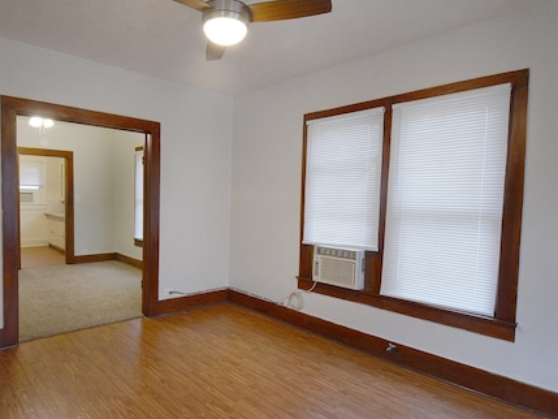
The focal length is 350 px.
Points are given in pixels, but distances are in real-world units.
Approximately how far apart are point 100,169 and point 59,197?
8.59 feet

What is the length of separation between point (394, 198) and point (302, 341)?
160 centimetres

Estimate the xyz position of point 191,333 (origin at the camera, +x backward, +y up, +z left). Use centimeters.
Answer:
(-347, -126, 89)

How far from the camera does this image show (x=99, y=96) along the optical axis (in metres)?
3.39

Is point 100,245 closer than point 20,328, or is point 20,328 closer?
point 20,328

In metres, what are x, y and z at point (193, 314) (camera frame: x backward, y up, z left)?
(-4.08, -1.24, 1.03)

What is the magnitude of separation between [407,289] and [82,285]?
4304mm

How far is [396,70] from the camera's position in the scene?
3233mm

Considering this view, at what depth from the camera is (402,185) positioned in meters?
3.18

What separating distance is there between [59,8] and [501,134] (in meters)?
3.24

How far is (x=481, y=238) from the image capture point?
282cm

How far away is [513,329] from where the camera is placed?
2.67m

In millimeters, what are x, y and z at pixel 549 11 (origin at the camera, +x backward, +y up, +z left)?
(-2586, 1287, -1729)

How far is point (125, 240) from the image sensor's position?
260 inches

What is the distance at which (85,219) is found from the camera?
21.3ft

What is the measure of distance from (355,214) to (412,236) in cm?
55

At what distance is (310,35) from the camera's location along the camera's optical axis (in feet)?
9.49

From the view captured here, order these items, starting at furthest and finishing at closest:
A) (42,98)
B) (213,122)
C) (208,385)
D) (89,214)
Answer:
(89,214)
(213,122)
(42,98)
(208,385)

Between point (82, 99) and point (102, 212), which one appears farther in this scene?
point (102, 212)

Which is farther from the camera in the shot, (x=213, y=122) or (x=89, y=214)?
(x=89, y=214)

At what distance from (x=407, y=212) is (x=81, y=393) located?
9.39 ft

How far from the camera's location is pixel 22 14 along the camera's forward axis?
2.40 m

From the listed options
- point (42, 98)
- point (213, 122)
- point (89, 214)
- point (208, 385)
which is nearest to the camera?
point (208, 385)
